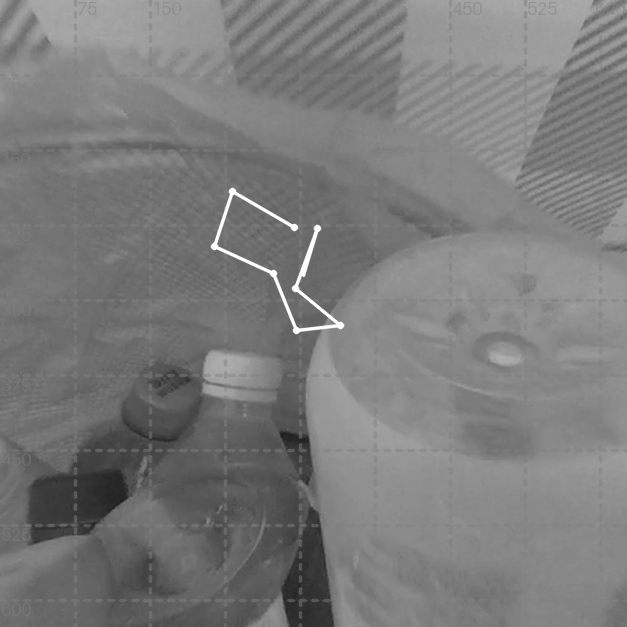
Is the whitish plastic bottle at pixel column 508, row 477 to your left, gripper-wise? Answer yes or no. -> No.
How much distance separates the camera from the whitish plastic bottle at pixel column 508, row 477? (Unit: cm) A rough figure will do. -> 8 centimetres.
